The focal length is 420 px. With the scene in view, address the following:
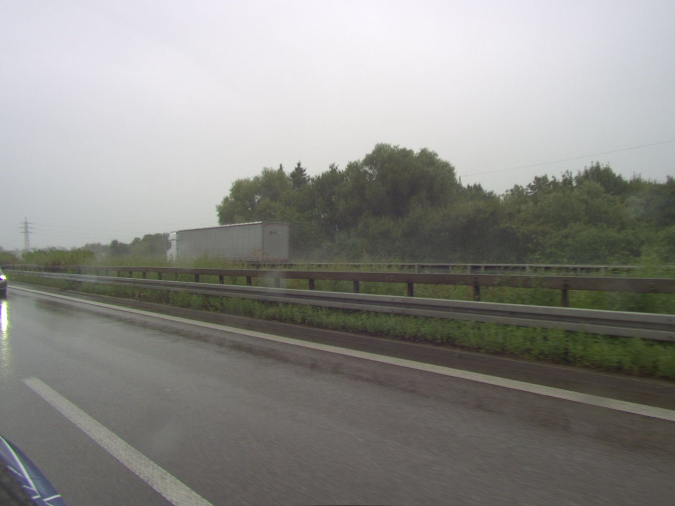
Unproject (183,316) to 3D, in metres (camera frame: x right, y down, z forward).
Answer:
(-4.41, 1.79, 12.26)

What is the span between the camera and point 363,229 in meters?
43.6

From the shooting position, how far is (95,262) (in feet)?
74.8

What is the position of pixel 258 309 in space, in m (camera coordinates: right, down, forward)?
(-1.86, 1.31, 10.08)

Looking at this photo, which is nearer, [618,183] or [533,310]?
[533,310]

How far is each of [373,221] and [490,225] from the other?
53.5ft

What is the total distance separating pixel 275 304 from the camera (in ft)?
32.9

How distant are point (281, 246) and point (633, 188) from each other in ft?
135

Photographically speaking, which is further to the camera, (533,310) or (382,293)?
(382,293)

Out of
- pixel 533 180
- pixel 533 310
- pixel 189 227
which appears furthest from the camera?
pixel 533 180

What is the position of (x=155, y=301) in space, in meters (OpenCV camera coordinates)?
(-5.94, 1.54, 13.99)

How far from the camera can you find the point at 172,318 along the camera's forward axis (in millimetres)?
13342

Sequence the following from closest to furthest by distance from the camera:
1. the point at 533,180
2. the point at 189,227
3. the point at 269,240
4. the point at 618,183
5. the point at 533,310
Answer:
the point at 533,310 < the point at 269,240 < the point at 189,227 < the point at 618,183 < the point at 533,180

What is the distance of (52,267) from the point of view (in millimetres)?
23814

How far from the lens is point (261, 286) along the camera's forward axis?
34.2 ft

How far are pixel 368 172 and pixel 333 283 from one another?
41.6 meters

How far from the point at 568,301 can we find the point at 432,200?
43.0 metres

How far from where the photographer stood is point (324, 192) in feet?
173

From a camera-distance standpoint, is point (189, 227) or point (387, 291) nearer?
point (387, 291)

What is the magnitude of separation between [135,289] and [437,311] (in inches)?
491

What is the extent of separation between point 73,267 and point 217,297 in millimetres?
13755

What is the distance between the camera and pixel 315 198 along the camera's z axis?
55.7 metres

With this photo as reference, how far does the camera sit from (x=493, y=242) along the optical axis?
1193 inches
